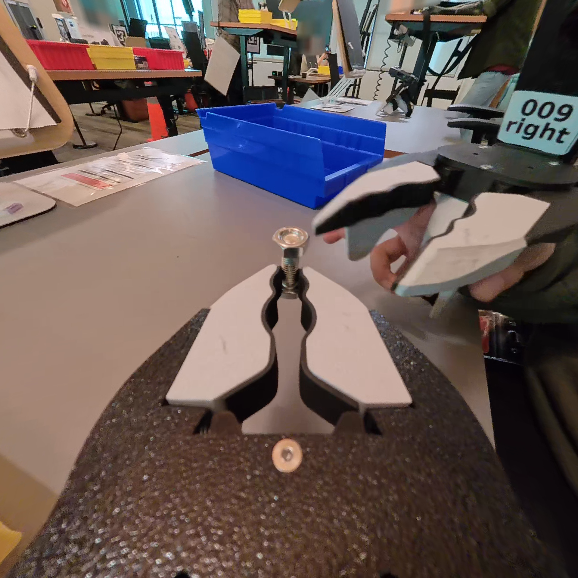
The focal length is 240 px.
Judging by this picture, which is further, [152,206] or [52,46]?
[52,46]

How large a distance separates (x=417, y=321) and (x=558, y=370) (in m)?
0.11

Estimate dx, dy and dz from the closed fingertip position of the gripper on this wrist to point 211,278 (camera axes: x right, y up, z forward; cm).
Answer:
(-8.4, 0.1, 12.3)

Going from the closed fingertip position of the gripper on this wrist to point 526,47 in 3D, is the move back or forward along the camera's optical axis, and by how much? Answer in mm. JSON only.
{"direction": "forward", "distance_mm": 1785}

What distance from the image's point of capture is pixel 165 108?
2.08m

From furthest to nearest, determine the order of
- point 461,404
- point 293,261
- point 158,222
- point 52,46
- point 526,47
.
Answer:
point 526,47 → point 52,46 → point 158,222 → point 293,261 → point 461,404

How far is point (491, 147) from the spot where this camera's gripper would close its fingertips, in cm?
16.2

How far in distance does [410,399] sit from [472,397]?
0.17 m

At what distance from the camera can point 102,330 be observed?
8.23 inches

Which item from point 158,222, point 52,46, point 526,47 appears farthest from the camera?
point 526,47

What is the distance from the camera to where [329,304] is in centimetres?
9.7

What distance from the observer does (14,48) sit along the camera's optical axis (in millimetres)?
277

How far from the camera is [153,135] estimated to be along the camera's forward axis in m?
2.96

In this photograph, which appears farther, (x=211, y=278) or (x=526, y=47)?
(x=526, y=47)

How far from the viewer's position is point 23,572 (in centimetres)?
3.9

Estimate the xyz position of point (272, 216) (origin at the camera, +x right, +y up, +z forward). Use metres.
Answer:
(-0.025, 0.111, 0.375)

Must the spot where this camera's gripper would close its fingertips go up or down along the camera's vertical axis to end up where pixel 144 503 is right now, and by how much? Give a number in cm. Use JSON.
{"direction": "down", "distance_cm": 4.8}

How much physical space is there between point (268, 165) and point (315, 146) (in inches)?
4.14

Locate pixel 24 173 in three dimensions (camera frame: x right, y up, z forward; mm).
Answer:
(-484, 211, 444)

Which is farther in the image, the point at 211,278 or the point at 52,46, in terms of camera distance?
the point at 52,46

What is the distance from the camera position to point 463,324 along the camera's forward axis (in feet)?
0.76

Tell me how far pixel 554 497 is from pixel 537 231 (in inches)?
8.08

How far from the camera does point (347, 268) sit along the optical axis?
0.29m

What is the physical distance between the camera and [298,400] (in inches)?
6.88

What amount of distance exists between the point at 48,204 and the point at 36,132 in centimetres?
10.9

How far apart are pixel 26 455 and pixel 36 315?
12.7 centimetres

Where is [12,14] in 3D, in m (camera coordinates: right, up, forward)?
(-2.393, 2.373, 2.099)
